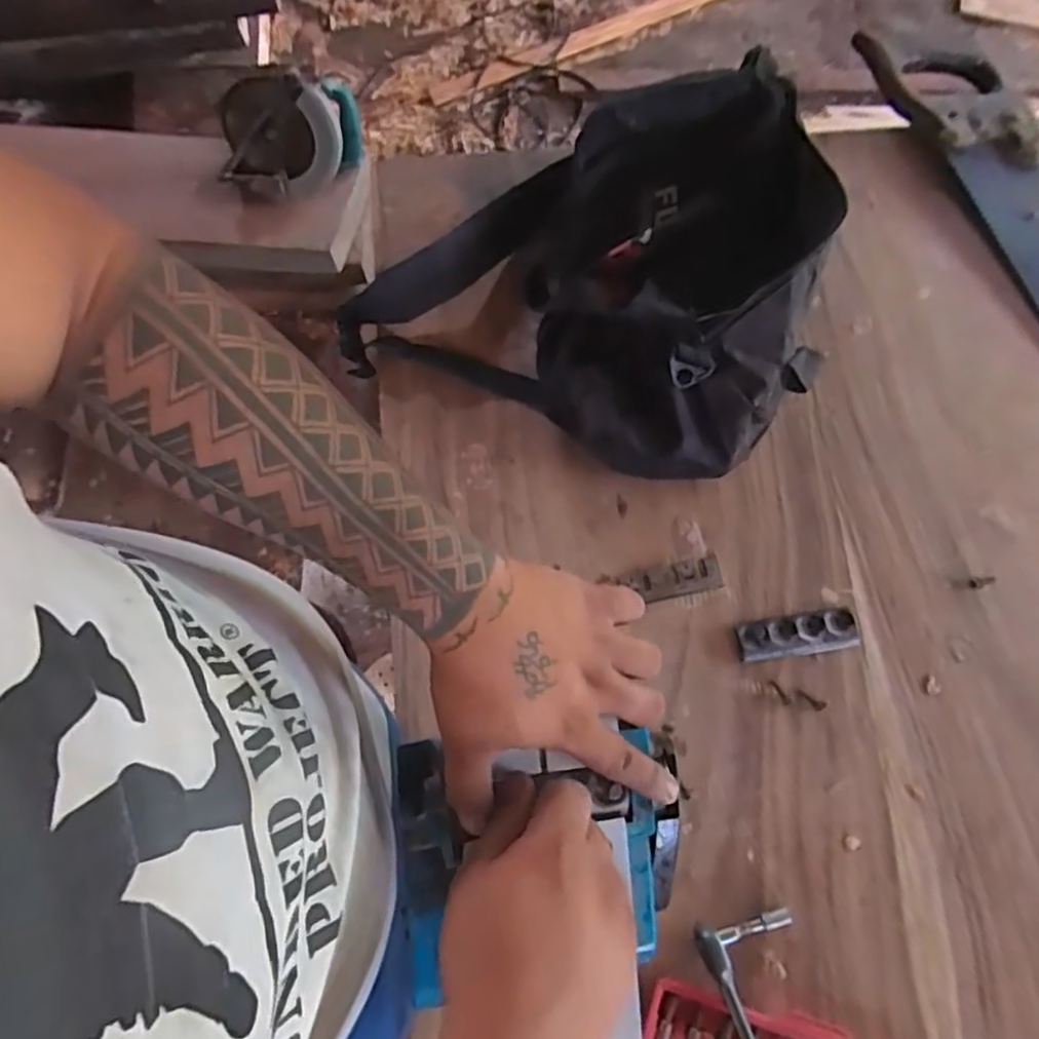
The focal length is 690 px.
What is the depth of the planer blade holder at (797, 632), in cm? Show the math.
Edges: (736, 645), (858, 626)
Real span ≈ 10.7 cm
Apparent span = sqrt((858 - 736)^2 + (645 - 626)^2) = 123 px
Distance = focal length * real span / apparent span = 690 * 10.7 / 123 = 60.0 cm
